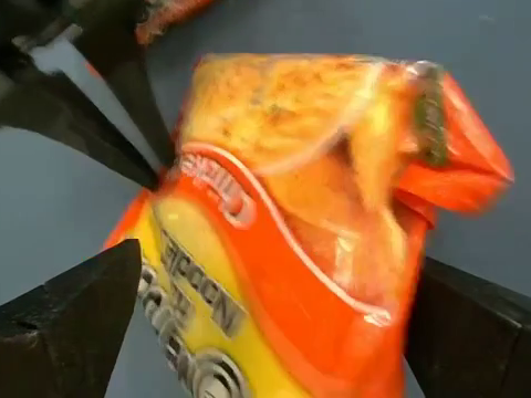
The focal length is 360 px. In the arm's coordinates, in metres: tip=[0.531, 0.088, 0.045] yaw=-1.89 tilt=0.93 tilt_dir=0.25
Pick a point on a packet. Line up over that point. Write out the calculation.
Packet: at (309, 221)
Going straight down, the gripper lands at: (264, 258)
Error right in the picture ≈ 0.023 m
Error up in the picture ≈ 0.003 m
Picture right, in the arm's axes = (cos(yaw), sin(yaw)) = (cos(-1.89), sin(-1.89)) = (-0.314, -0.949)
Picture up, in the arm's axes = (-sin(yaw), cos(yaw)) = (0.949, -0.314)
Move = error right × picture right + error up × picture up = 0.023 × (-0.314, -0.949) + 0.003 × (0.949, -0.314) = (-0.004, -0.023) m
New position = tip + move = (0.531, 0.088) + (-0.004, -0.023) = (0.527, 0.065) m
Distance to move = √((-0.004)² + (-0.023)²) = 0.023 m
Already lined up (within 0.02 m)? 0.023 ≥ 0.02, so no
